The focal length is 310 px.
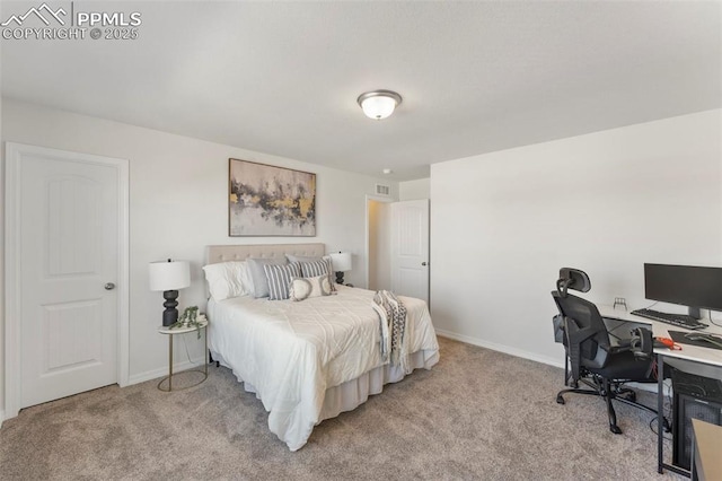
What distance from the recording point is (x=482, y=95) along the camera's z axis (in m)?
2.24

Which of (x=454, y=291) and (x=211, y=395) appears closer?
(x=211, y=395)

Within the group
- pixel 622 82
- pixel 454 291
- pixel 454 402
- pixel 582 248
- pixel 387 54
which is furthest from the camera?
pixel 454 291

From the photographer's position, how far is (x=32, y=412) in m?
2.38

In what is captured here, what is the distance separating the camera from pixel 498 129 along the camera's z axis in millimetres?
2963

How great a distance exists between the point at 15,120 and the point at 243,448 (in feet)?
9.73

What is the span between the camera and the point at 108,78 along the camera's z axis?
80.4 inches

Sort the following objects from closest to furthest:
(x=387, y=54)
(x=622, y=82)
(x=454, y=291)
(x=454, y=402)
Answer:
(x=387, y=54) → (x=622, y=82) → (x=454, y=402) → (x=454, y=291)

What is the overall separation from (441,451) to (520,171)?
296 centimetres

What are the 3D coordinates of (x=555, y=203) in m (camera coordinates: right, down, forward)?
(2.09, -0.39, 3.33)

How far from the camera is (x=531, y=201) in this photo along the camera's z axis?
11.5 feet

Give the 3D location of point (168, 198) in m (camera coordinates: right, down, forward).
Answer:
(-1.94, -0.43, 3.12)

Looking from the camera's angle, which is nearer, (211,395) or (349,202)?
(211,395)

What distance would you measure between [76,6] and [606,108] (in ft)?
11.3

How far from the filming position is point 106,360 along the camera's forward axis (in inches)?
111

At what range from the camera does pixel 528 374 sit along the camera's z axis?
3.11 meters

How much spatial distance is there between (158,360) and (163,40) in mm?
2825

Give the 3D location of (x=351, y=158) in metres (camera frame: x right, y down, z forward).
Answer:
(-0.13, -1.07, 4.05)

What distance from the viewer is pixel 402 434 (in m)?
2.16

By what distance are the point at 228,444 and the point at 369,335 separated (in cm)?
121

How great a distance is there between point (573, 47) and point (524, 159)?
1979 millimetres

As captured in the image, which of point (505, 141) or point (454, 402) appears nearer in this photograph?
point (454, 402)

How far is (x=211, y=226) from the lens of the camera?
342 centimetres
